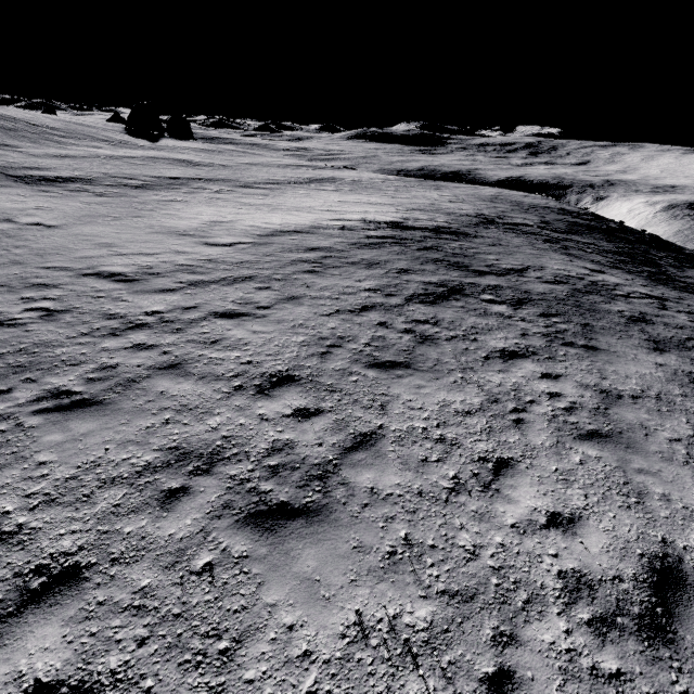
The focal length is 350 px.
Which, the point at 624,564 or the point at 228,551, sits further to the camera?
the point at 624,564

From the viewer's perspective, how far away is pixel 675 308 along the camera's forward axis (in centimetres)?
1493

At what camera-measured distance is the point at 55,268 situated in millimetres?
10797

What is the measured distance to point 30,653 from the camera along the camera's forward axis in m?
3.14

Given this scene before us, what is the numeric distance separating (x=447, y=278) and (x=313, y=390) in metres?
8.73

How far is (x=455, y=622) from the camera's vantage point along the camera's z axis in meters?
3.62

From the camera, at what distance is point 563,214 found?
31953 millimetres

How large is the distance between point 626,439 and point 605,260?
18.9 metres

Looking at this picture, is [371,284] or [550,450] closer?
[550,450]

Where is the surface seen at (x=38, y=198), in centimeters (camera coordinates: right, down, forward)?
(-1636, -785, 1841)

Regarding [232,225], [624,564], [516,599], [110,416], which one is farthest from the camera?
[232,225]

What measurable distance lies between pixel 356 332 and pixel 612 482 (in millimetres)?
5742

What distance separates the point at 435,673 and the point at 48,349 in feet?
28.0

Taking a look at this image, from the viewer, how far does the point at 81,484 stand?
4609 millimetres

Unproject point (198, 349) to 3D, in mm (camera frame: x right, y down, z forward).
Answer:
(-3226, 59, 7562)

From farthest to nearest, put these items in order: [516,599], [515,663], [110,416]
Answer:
[110,416] → [516,599] → [515,663]

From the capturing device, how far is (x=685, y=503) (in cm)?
530

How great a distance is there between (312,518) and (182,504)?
169cm

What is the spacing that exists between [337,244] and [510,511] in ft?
43.0

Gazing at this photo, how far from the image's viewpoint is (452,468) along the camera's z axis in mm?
5359

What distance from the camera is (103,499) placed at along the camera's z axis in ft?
14.6

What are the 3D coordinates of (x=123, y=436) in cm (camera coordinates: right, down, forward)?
(-345, 138, 535)
